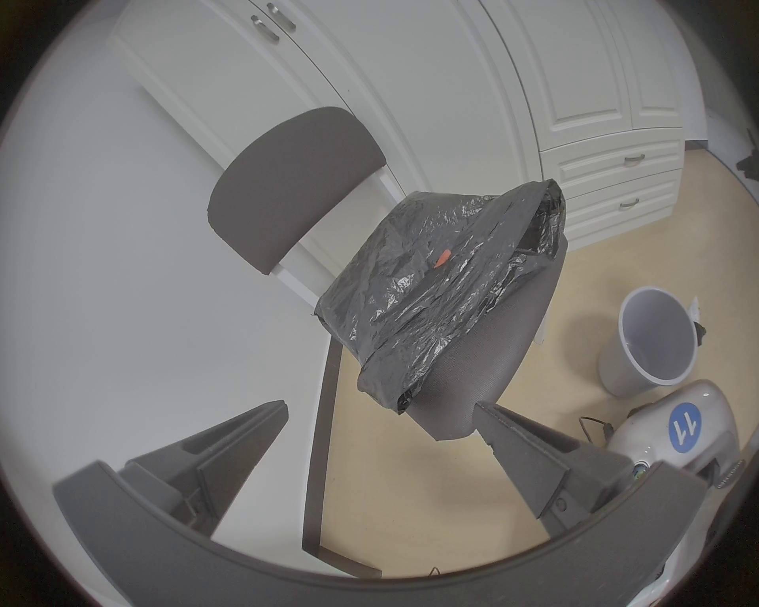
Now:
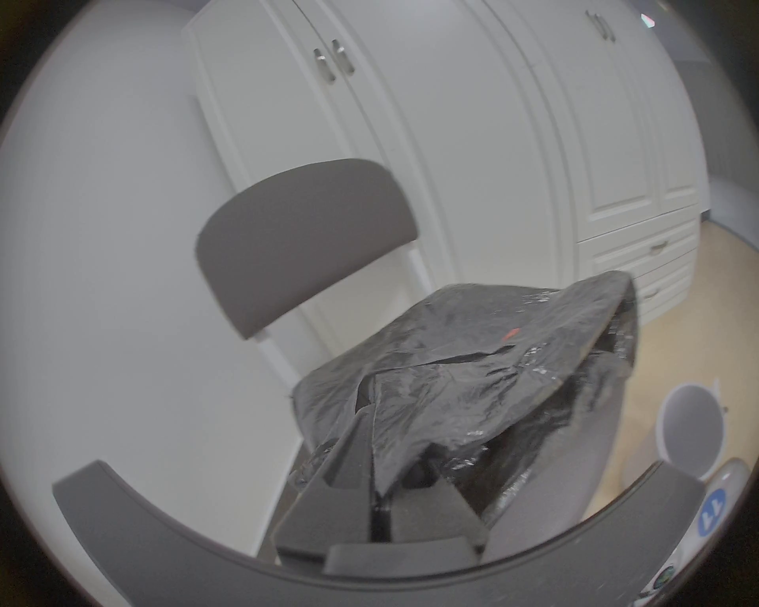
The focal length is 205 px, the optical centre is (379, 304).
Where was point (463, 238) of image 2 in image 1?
[427, 156]
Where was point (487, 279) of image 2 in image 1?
[455, 189]
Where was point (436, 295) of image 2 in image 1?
[398, 209]
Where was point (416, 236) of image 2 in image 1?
[385, 162]
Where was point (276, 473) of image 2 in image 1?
[310, 385]
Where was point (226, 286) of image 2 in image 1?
[243, 239]
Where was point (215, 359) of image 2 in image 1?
[239, 305]
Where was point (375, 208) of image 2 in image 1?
[342, 147]
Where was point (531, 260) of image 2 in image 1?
[494, 169]
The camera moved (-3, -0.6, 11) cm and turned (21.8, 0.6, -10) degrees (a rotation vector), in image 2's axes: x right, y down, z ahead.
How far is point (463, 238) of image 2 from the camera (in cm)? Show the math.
Same point in image 1: (427, 156)
Lens distortion: too large to triangulate
Depth ≈ 44.9 cm
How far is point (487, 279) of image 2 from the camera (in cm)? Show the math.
Same point in image 1: (455, 189)
Lens distortion: too large to triangulate
Depth ≈ 48.8 cm
